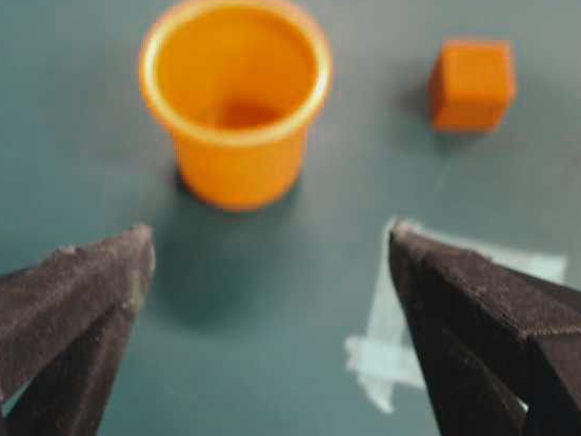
From the viewpoint of this photo, point (354,357) is 23.6 centimetres away.
In this image, the depth of point (195,304) is roughly 24.2 centimetres.
Measured from the camera, point (538,237) is 25.8 centimetres away.
The vector from point (354,357) to point (205,279) has a length of 6.0 centimetres.
distance from point (120,217) to point (121,160) is roughly 2.5 centimetres
